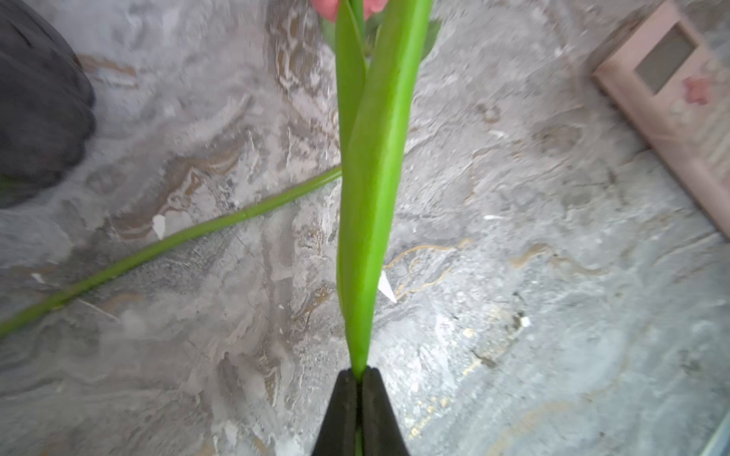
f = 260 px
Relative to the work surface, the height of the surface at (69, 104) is 1.9 cm.
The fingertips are 5.3 cm off the work surface.
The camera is 15.2 cm above the work surface.
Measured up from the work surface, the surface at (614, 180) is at 0.0 cm.
